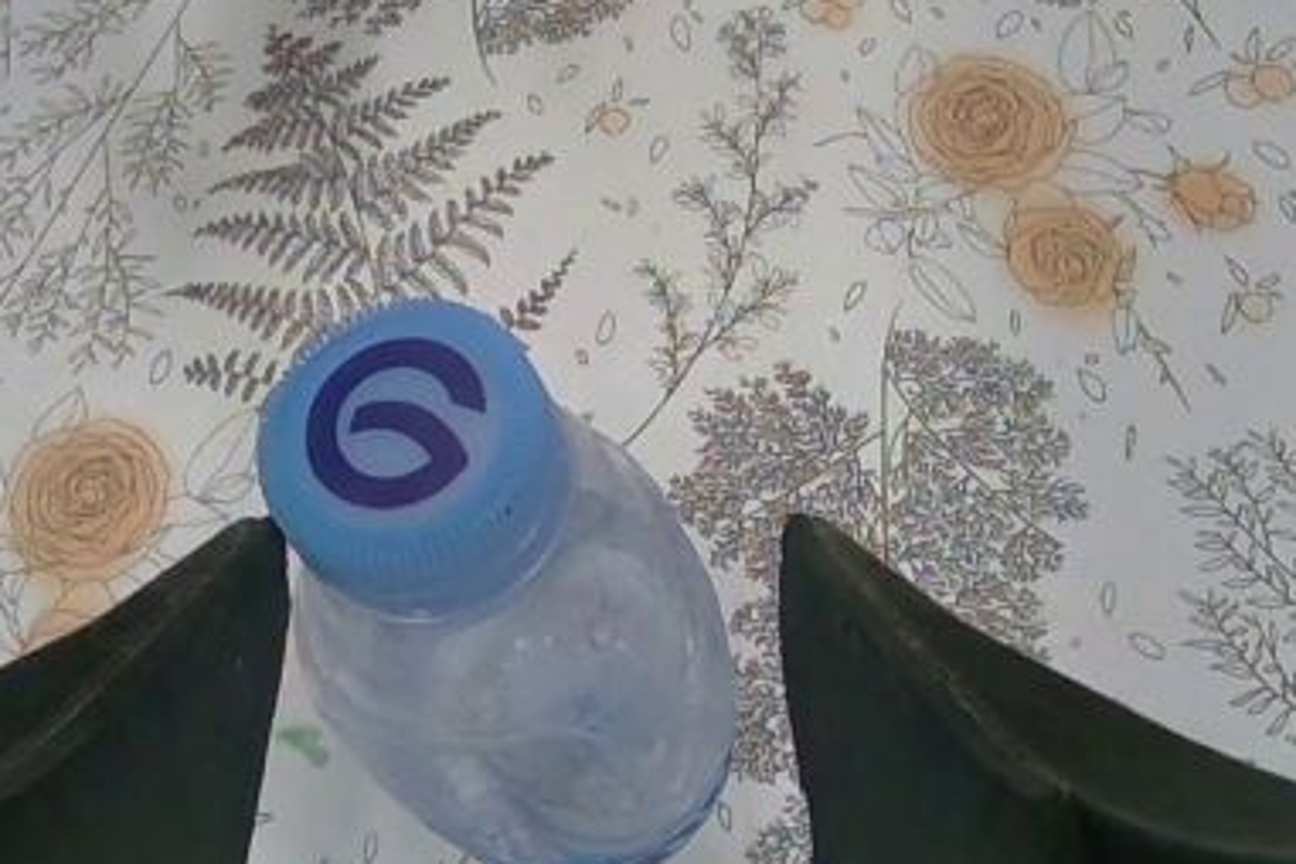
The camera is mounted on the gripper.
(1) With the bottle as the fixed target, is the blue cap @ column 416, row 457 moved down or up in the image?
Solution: down
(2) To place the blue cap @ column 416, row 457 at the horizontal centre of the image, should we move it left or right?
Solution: right
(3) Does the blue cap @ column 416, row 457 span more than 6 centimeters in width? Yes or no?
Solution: no
